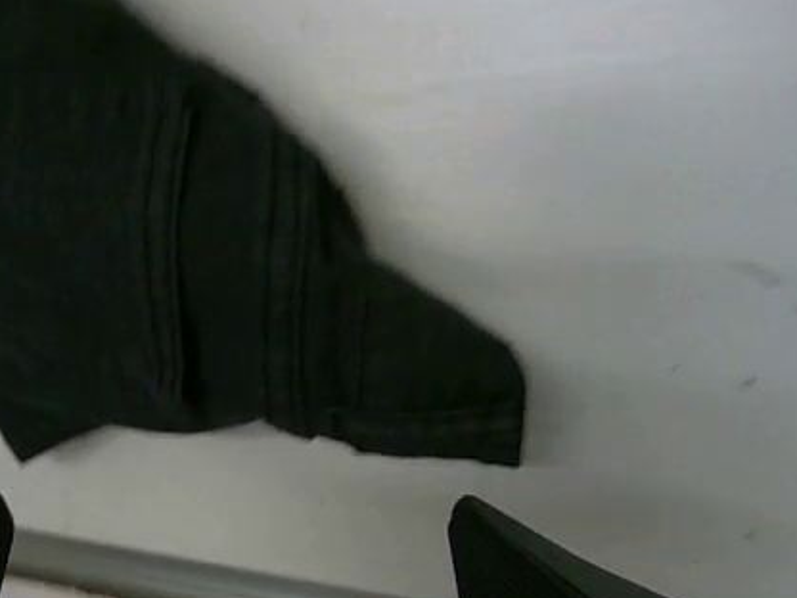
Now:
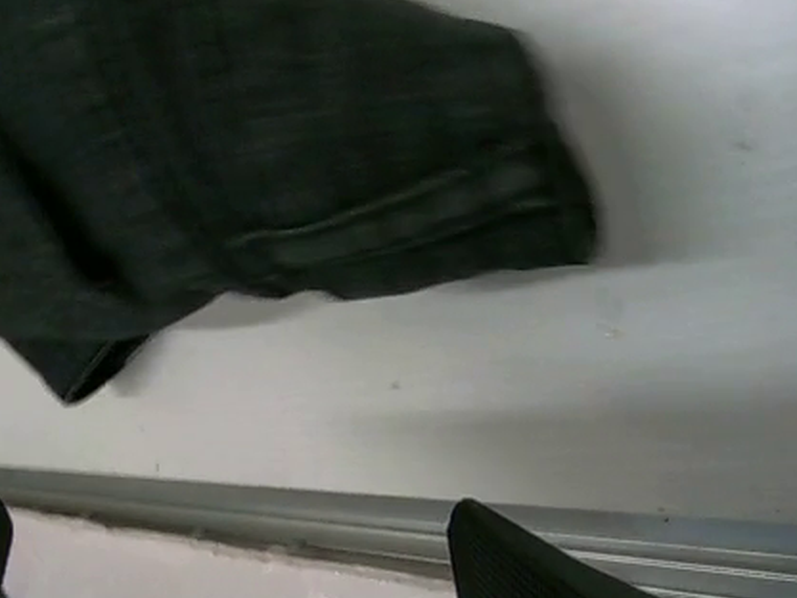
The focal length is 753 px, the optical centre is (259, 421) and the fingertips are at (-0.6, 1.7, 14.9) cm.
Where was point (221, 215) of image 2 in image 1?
[324, 394]
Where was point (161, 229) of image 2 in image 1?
[273, 389]
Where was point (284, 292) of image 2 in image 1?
[308, 439]
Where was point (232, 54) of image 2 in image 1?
[372, 314]
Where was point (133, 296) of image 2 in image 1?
[203, 417]
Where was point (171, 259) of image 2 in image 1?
[265, 407]
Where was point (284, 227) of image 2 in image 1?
[360, 410]
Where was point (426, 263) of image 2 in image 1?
[438, 447]
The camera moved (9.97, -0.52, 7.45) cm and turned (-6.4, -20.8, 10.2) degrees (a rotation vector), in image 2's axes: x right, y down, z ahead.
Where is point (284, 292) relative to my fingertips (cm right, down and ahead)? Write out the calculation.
Same point in image 1: (308, 439)
Lens distortion: small
Without the rotation = (308, 439) rotated by (6.4, 20.8, -10.2) degrees = (597, 316)
Shift in x = 597 - 284 = 313 px
Pixels from centre = 597 - 259 = 338 px
Depth = (focal length × move right - pixels from centre × move ahead) / shift = (753 × 9.97 - 338 × 7.45) / 313 = (7507.41 - 2518.1) / 313 = 4989.31 / 313 = 15.9 cm
Right of the camera = (x - centre x) × depth / focal length = (284 - 259) × 15.9 / 753 = 0.5 cm
Down from the camera = (y - centre y) × depth / focal length = (292 - 421) × 15.9 / 753 = -2.7 cm
From the fingertips = (right, down, depth) - fingertips = (0.5, -2.7, 15.9) - (-0.6, 1.7, 14.9) = (1.1, -4.4, 1.0) cm
Between the fingers? no
